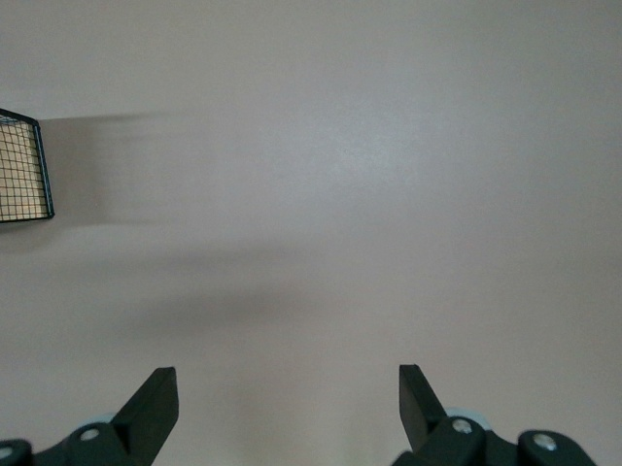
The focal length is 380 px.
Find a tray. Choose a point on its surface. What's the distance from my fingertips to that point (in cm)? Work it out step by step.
Where the fingertips would meet: pixel (288, 371), depth ~ 16.4 cm
Tray: pixel (24, 170), depth ~ 58.4 cm
Ahead = object depth - fingertip depth = 58.4 - 16.4 = 42.0 cm
Right of the fingertips ~ -44.2 cm
Down from the fingertips ~ -16.1 cm
Total distance = sqrt(ahead**2 + right**2 + down**2) = sqrt(42.0**2 + (-44.2)**2 + (-16.1)**2) = 63.1 cm
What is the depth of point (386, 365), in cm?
65.5
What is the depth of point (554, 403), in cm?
66.9
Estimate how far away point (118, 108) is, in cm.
59.5
